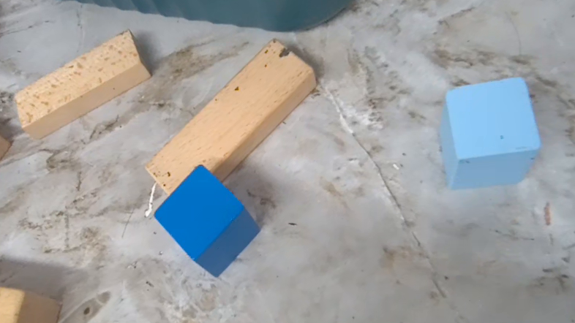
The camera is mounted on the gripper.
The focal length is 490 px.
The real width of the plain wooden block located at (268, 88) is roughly 3.1 centimetres.
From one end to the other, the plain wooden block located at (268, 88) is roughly 8.7 centimetres.
